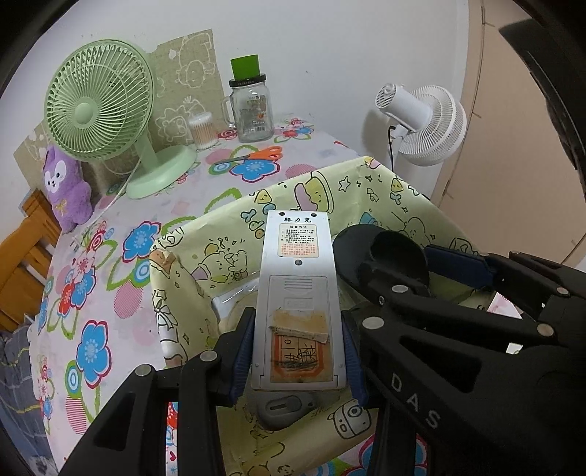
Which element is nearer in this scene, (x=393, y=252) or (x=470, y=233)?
(x=393, y=252)

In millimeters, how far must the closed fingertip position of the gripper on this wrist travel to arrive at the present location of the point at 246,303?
76

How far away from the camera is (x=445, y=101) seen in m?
0.42

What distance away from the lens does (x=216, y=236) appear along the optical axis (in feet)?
0.51

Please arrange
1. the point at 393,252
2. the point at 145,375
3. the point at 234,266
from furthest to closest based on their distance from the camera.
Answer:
the point at 234,266, the point at 393,252, the point at 145,375

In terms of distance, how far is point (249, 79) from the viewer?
1.028ft

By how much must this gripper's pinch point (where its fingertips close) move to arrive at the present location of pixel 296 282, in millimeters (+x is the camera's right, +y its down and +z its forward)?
(1, -21, -11)

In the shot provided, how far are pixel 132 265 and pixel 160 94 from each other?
0.40 m

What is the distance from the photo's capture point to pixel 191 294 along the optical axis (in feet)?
0.51

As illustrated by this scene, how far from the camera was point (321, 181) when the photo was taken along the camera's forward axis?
170mm

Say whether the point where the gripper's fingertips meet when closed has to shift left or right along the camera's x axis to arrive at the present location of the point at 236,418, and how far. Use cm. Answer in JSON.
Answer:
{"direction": "left", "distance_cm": 3.4}

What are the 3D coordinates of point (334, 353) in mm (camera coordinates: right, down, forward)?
(18, 45, 96)

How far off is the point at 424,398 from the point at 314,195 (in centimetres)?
16.0

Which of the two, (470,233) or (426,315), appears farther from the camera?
(470,233)

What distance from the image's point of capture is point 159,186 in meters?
0.35

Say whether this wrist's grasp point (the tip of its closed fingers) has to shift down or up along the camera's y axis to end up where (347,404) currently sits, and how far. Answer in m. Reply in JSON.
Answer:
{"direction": "down", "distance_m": 0.032}

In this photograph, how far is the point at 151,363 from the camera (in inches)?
6.97

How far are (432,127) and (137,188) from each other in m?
0.74

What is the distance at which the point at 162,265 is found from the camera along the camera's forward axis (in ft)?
0.42

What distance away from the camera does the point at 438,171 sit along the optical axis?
40.95 inches

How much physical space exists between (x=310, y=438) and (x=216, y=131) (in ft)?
1.77

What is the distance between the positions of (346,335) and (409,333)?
1.59 inches

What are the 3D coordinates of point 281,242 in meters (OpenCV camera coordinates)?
(-0.009, -0.008, 0.138)

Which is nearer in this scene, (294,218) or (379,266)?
(379,266)

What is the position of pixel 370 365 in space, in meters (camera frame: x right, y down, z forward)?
(0.024, 0.035, 0.063)

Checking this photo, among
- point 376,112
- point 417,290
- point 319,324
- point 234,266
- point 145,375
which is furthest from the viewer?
point 376,112

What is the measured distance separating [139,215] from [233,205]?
0.28 meters
